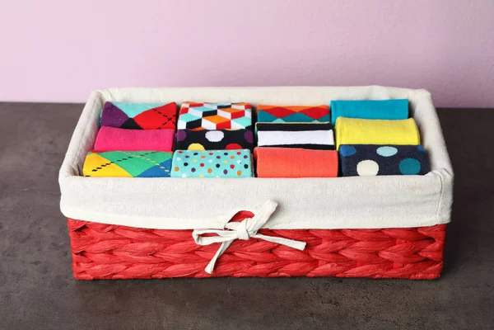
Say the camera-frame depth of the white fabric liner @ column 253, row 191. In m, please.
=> 1.18 m
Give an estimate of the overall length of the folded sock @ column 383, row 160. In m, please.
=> 0.09 m
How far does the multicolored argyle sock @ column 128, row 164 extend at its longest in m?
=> 0.09 m
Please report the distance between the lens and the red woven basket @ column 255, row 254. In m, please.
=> 1.21 m
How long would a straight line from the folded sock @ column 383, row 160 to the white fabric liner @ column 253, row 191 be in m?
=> 0.14 m
